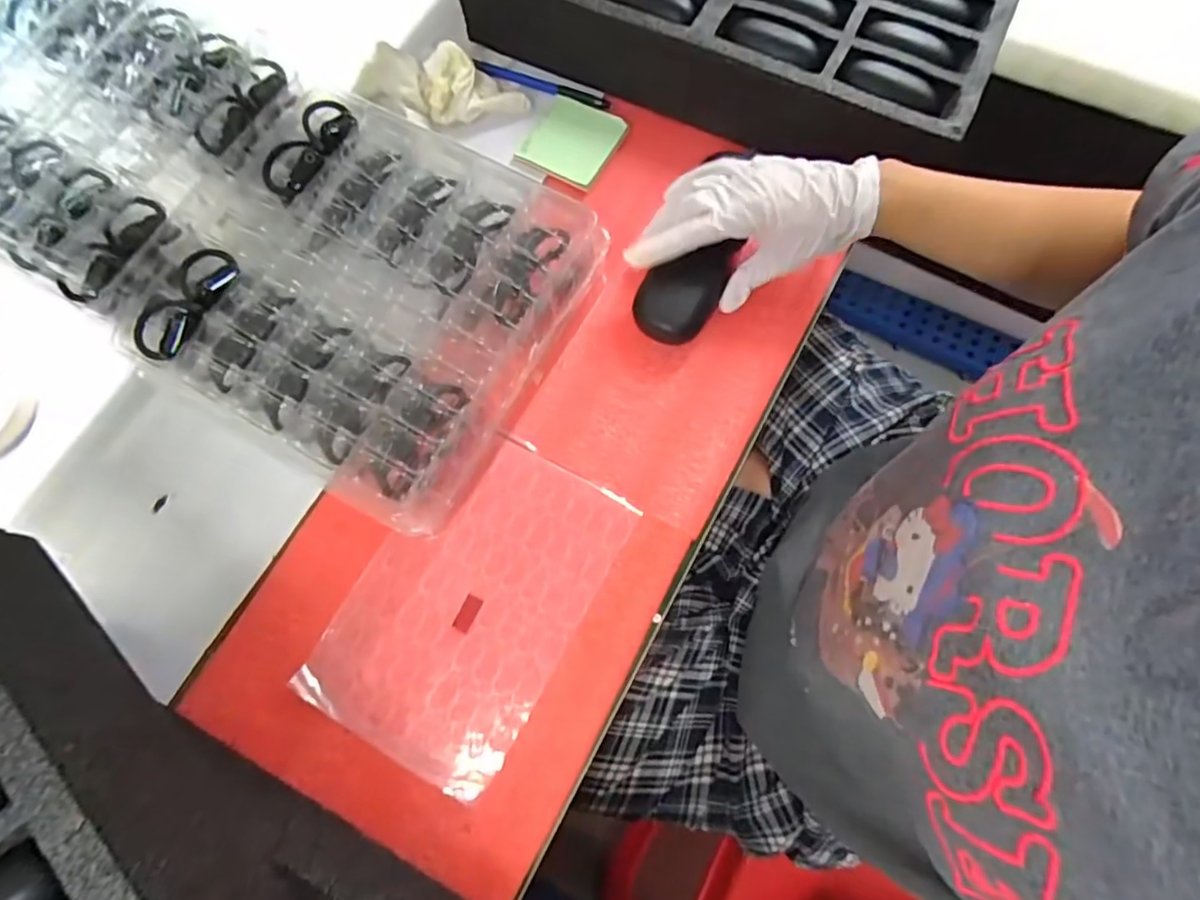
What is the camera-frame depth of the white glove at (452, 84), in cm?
52.0
